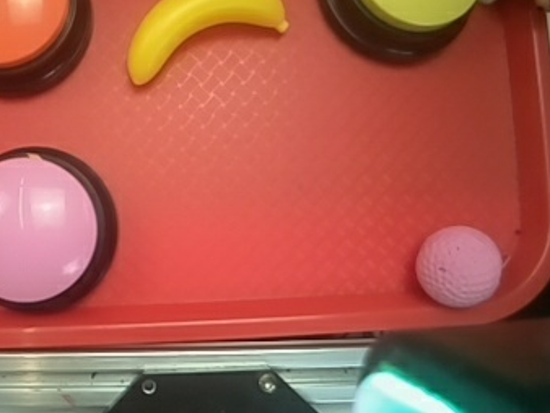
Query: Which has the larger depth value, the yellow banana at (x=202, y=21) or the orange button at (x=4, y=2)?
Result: the yellow banana
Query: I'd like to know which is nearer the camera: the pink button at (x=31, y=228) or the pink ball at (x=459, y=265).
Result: the pink button
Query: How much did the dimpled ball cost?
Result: I can't tell its price from a photo.
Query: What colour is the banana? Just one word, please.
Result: Yellow
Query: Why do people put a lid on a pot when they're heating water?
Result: A lid keeps the heat in, so the water boils sooner.
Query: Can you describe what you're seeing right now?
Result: I see a tray holding a toy banana, a dimpled ball and three round buttons with black bases, with a metal rail below it.
